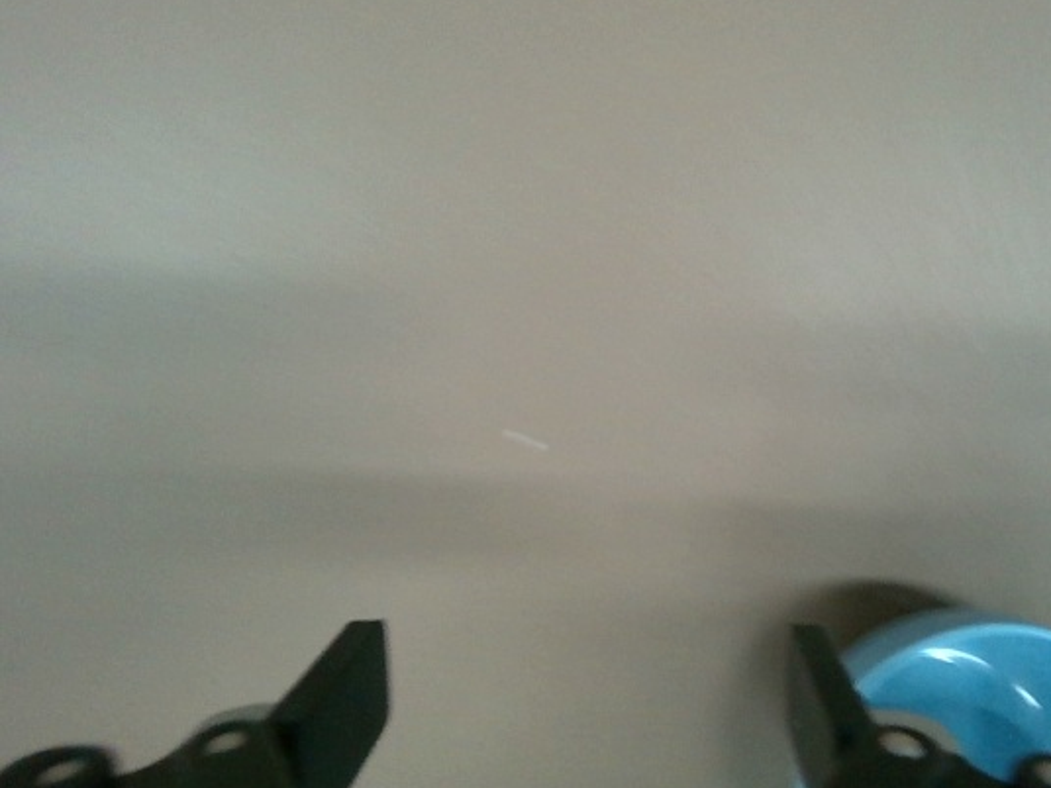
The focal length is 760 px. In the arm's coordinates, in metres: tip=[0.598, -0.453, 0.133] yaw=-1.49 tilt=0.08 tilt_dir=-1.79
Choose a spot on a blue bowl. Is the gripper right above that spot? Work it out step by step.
Blue bowl: at (1016, 689)
Going straight down, the gripper lands at: (581, 507)
Offset right in the image ≈ 0.171 m
Offset up in the image ≈ -0.075 m
Image right, in the arm's axes = (cos(yaw), sin(yaw)) = (cos(-1.49), sin(-1.49)) = (0.081, -0.997)
Image up, in the arm's axes = (-sin(yaw), cos(yaw)) = (0.997, 0.081)
Move = offset right * image right + offset up * image up = 0.171 * (0.081, -0.997) + (-0.075) * (0.997, 0.081) = (-0.061, -0.177) m
New position = tip + move = (0.598, -0.453) + (-0.061, -0.177) = (0.537, -0.630) m
Distance to move = sqrt((-0.061)^2 + (-0.177)^2) = 0.187 m
Lined up (within 0.02 m)? 0.187 >= 0.02, so no
